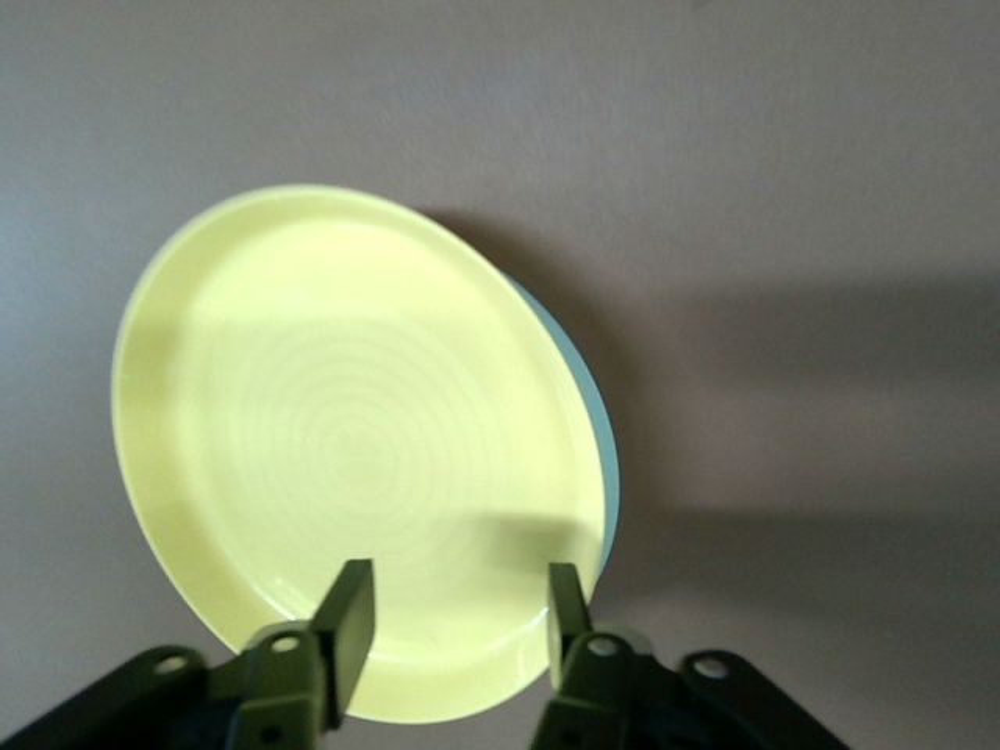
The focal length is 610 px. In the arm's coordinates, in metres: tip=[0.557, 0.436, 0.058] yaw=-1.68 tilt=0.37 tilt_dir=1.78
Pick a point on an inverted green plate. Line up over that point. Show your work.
Inverted green plate: pixel (360, 422)
Spot straight below the gripper: (510, 533)
Gap right in the image: about -0.056 m
Gap up in the image: about 0.032 m
Image right, in the arm's axes = (cos(yaw), sin(yaw)) = (cos(-1.68), sin(-1.68)) = (-0.109, -0.994)
Image up, in the arm's axes = (-sin(yaw), cos(yaw)) = (0.994, -0.109)
Move = gap right * image right + gap up * image up = -0.056 * (-0.109, -0.994) + 0.032 * (0.994, -0.109) = (0.038, 0.052) m
Goal = tip + move = (0.557, 0.436) + (0.038, 0.052) = (0.595, 0.488) m
Distance to move = sqrt(0.038^2 + 0.052^2) = 0.064 m
Lined up before the move (within 0.02 m)? 0.064 >= 0.02, so no
